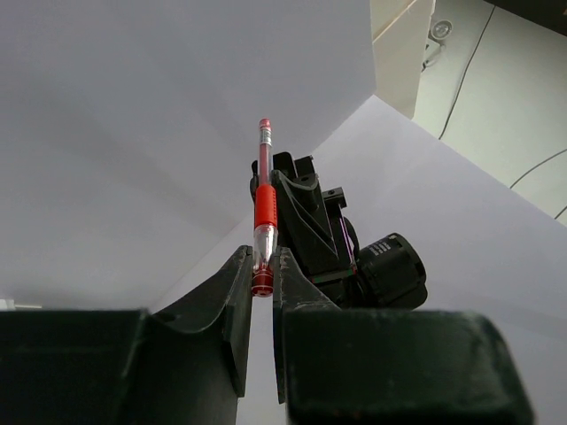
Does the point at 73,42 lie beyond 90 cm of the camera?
no
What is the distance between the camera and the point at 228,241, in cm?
103.6 cm
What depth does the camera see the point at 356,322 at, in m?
0.034 m
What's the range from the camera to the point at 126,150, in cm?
61.3 cm
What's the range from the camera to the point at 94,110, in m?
0.527 m
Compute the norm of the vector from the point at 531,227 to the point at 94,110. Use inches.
37.2 in
